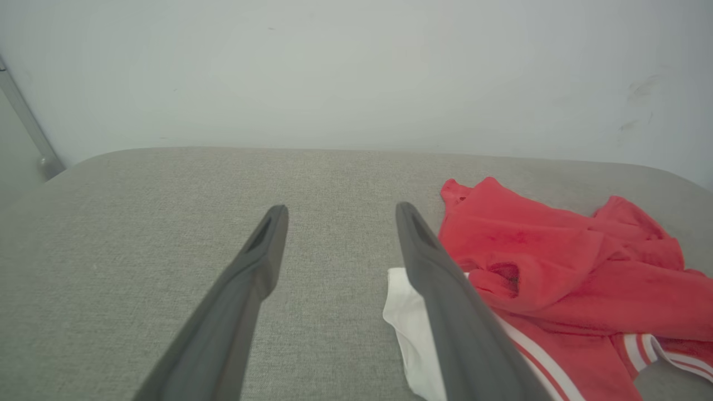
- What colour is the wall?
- White
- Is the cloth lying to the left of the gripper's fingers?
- No, the cloth is on the right side of the photo.
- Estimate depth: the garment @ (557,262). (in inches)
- 7.8 inches
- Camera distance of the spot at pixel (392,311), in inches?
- 8.0 inches
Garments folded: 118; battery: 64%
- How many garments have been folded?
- 118 garments have been folded.
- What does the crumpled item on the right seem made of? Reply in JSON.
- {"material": "fabric"}
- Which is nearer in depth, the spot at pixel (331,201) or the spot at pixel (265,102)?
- the spot at pixel (331,201)
